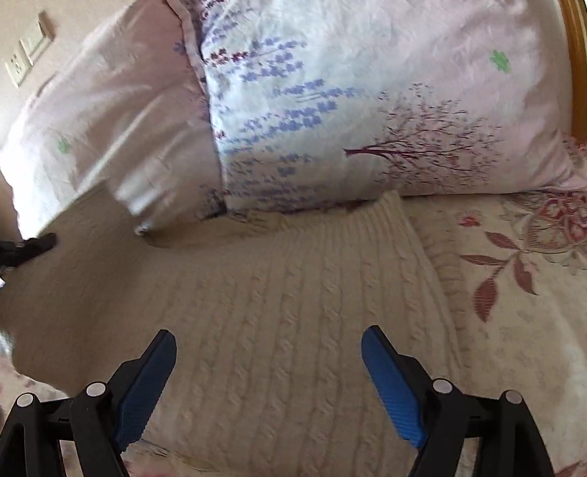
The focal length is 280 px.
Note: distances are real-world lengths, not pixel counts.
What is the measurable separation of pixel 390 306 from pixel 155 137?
0.995ft

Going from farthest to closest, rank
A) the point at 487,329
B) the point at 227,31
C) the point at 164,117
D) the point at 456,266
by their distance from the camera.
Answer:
the point at 164,117 > the point at 227,31 > the point at 456,266 > the point at 487,329

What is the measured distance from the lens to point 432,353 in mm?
135

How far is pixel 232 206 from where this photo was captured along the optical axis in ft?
1.011

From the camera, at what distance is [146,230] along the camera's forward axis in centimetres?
34.3

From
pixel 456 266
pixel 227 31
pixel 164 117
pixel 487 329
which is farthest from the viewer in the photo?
pixel 164 117

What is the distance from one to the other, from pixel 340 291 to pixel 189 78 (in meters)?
0.283

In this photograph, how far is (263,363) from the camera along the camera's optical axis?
17.6 centimetres

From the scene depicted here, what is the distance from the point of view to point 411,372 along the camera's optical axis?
0.078m

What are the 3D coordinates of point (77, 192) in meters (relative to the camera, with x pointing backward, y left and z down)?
(-0.288, 0.289, -0.069)

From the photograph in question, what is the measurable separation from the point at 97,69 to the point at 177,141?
5.95 inches

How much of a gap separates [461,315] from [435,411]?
122 millimetres

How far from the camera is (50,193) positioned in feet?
0.939

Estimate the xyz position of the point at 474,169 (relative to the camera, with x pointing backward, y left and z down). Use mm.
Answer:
(-199, -157, -62)

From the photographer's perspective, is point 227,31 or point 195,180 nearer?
point 227,31

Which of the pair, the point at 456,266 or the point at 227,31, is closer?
the point at 456,266

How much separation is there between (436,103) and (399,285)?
0.148m

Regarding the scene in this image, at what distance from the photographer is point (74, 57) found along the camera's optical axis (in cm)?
22.1

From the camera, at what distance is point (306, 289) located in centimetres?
21.0

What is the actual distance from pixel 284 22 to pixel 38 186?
1.328 ft

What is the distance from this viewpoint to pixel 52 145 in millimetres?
256

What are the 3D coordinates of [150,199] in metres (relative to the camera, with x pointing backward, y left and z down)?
(-0.312, 0.178, -0.052)

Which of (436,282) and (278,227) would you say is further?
(278,227)
